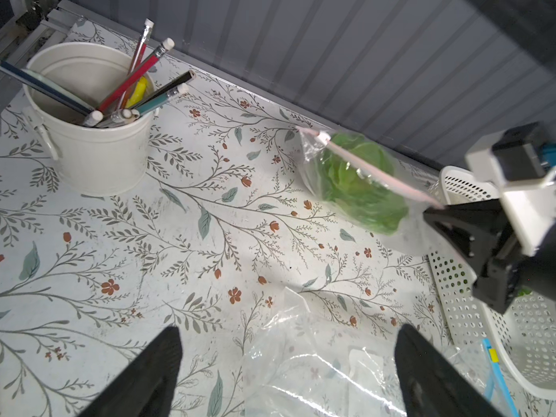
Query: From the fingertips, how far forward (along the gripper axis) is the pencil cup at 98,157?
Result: 16.7 centimetres.
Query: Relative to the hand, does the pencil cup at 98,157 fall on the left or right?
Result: Left.
